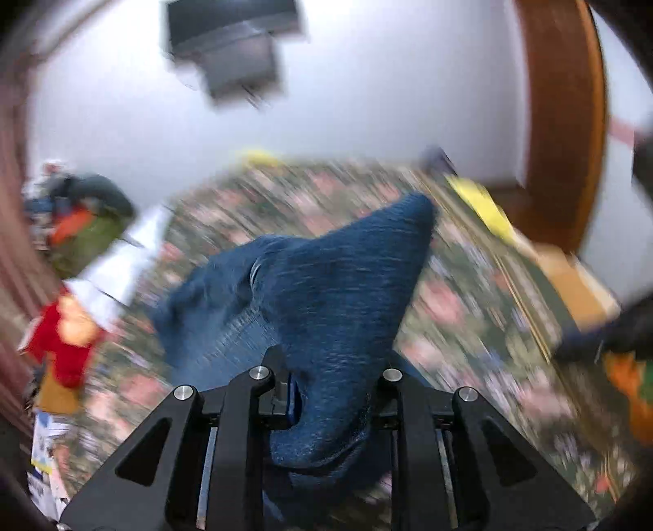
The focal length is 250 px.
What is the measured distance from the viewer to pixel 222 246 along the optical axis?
48.8 centimetres

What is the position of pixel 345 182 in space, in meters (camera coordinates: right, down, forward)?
(0.047, -0.203, 0.610)

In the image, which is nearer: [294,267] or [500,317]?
[294,267]

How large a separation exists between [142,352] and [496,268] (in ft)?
1.707

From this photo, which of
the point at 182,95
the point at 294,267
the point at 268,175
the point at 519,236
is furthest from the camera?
the point at 182,95

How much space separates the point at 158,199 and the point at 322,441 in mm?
1686

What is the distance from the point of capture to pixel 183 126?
1097 millimetres

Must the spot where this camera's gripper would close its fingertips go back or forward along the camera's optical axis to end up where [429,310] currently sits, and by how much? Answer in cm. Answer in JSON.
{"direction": "forward", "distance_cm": 13.8}

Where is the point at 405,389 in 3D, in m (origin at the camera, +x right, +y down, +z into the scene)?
(0.025, 0.041, 0.071)

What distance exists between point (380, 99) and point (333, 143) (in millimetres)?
410

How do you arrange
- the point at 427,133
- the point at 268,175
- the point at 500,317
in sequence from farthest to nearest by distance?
the point at 427,133 > the point at 268,175 > the point at 500,317

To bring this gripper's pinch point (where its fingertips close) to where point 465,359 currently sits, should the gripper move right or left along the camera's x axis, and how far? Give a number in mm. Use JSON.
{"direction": "right", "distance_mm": 136}

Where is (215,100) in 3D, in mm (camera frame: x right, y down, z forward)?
(-618, -895, 1069)

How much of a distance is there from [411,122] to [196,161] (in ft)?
4.410

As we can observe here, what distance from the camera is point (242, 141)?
1250 millimetres

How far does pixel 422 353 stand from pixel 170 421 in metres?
0.233

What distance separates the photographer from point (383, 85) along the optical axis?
1194 mm

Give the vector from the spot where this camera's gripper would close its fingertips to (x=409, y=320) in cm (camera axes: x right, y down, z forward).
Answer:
(9.4, 3.1, 13.8)

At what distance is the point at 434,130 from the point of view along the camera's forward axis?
4.609ft

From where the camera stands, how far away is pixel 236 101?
3.625 feet

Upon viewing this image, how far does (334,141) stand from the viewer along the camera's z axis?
1363 millimetres

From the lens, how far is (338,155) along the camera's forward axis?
1419mm

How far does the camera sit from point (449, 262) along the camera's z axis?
30.4 centimetres

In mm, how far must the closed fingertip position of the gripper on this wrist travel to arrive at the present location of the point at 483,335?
191

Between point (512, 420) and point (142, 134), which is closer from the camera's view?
point (512, 420)

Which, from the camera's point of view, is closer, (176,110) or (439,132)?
(176,110)

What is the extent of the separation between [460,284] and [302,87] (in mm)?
1350
